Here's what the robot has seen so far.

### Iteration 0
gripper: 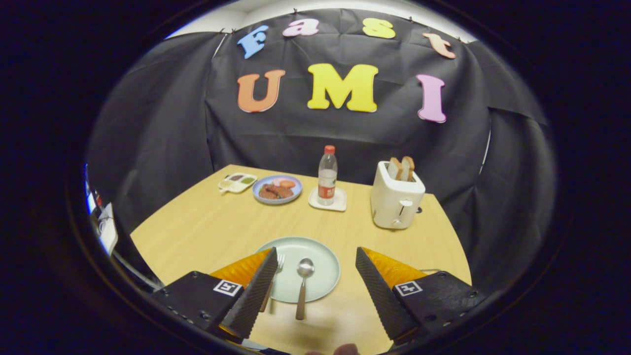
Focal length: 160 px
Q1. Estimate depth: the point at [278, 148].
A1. 859 millimetres

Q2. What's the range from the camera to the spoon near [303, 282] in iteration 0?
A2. 274 millimetres


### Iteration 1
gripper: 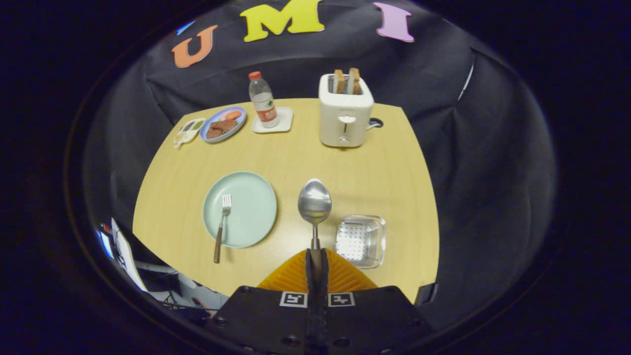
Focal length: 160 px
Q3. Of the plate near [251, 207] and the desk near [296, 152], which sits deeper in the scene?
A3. the desk

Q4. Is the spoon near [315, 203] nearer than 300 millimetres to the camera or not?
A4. yes

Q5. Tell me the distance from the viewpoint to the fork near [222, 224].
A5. 307 millimetres

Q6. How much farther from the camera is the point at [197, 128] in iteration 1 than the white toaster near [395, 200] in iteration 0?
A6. 101 millimetres


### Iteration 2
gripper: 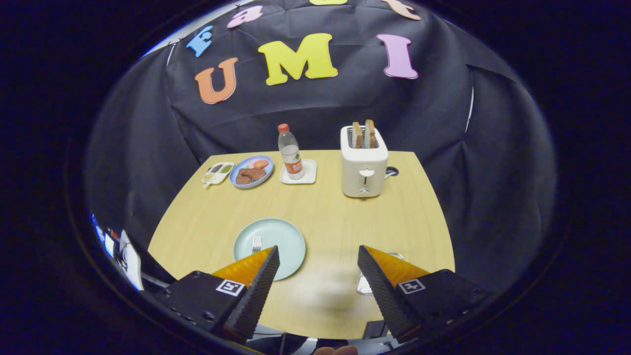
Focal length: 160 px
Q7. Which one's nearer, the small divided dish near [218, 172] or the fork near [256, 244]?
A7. the fork

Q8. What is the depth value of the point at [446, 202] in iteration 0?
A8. 729 millimetres


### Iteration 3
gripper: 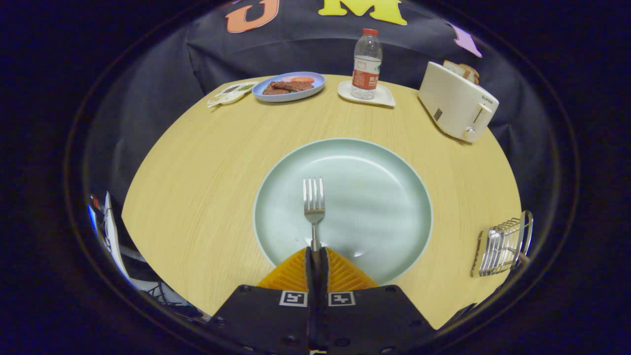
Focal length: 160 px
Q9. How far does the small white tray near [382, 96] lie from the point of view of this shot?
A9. 342 millimetres

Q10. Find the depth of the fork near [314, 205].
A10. 183 millimetres

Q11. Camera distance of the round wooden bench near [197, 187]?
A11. 202 millimetres


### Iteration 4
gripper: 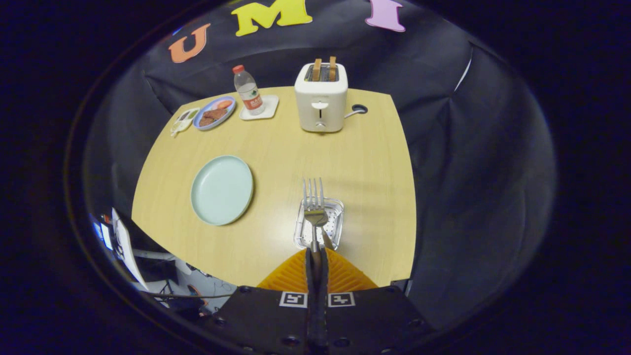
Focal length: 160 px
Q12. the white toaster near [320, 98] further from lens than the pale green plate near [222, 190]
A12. no

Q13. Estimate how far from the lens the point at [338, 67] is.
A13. 334 millimetres

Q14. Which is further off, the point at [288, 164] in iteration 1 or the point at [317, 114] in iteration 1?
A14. the point at [317, 114] in iteration 1

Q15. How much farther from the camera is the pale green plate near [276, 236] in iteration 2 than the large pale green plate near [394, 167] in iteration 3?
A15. 202 millimetres

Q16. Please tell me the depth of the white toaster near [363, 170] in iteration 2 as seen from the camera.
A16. 398 millimetres

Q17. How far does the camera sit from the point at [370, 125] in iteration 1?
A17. 494 millimetres

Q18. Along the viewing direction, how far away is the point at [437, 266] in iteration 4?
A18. 303 millimetres

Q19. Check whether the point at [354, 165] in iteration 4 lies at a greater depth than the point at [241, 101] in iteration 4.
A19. no

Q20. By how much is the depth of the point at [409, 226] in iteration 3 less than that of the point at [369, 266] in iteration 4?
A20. 134 millimetres

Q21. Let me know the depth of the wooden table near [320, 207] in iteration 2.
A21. 479 millimetres

